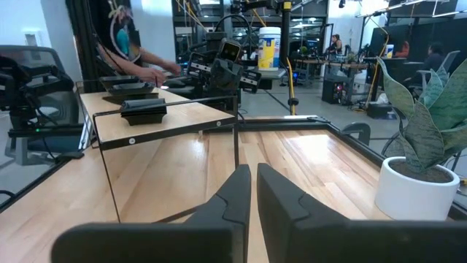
For the TCP to aim directly at the potted plant near (419, 185), the required in-plane correction is 25.4 cm right and 12.9 cm down.
In the pointing direction, the distance still to close between the jaws and the potted plant near (419, 185) is 18.9 cm.
